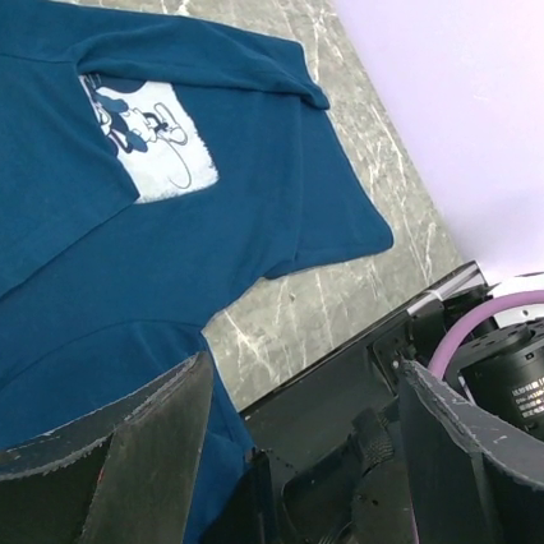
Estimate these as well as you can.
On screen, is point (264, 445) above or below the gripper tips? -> below
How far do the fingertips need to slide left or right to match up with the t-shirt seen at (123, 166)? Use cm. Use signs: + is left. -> +17.4
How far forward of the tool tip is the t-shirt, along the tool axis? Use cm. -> 29.1
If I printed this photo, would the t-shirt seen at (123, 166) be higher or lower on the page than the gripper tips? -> higher
